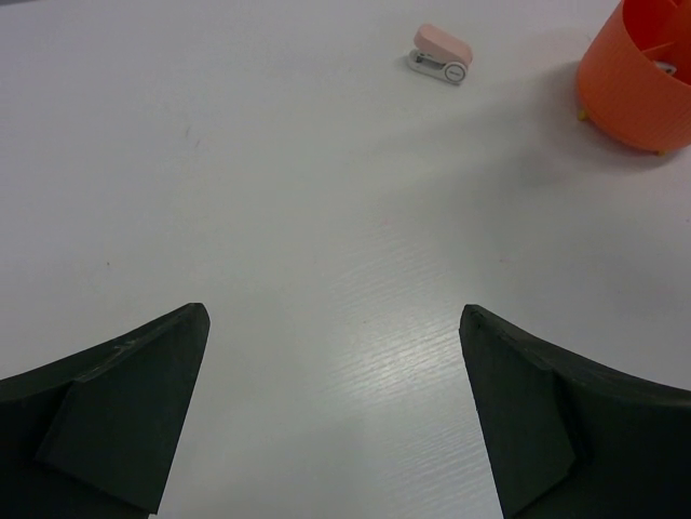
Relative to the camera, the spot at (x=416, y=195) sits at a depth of 15 in.
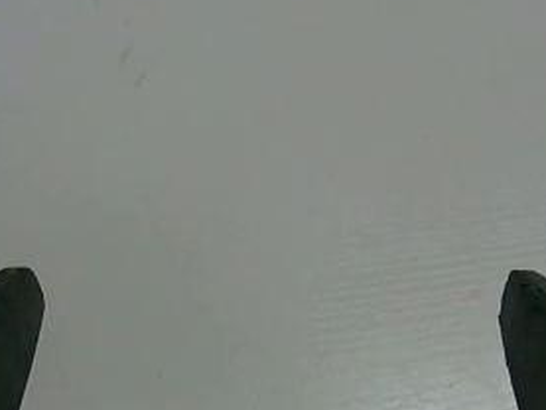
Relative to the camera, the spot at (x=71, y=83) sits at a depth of 15 in.
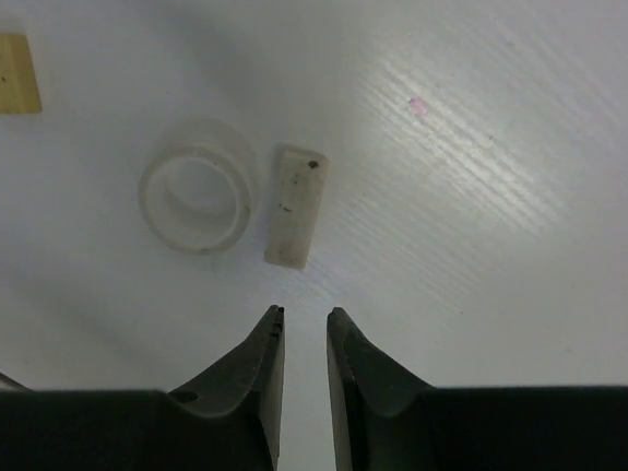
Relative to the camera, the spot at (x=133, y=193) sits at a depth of 8 in.
